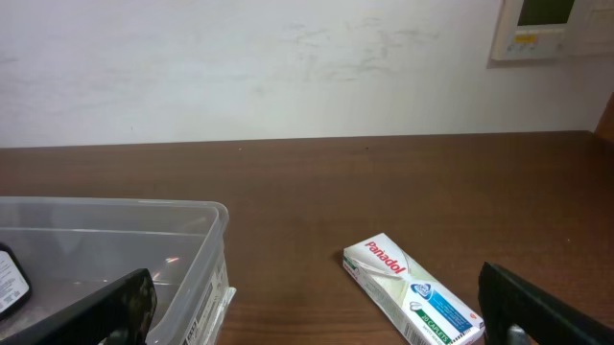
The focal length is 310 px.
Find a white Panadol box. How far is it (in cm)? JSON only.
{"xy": [434, 319], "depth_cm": 23.5}
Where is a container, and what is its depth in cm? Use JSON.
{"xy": [82, 241], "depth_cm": 29.0}
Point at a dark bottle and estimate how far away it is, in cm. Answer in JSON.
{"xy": [15, 287], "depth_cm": 28.5}
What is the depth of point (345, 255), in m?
0.31
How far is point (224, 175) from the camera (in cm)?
50.6
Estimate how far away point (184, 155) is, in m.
0.58
